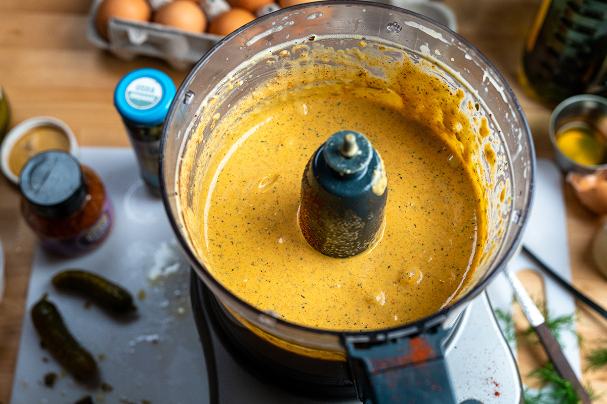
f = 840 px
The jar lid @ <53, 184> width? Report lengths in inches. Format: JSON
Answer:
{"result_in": 2}
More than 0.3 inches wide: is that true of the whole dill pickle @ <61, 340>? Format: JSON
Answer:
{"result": true}
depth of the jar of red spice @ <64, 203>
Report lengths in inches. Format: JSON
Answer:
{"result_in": 24}
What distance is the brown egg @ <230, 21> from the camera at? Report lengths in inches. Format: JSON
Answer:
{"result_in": 28}
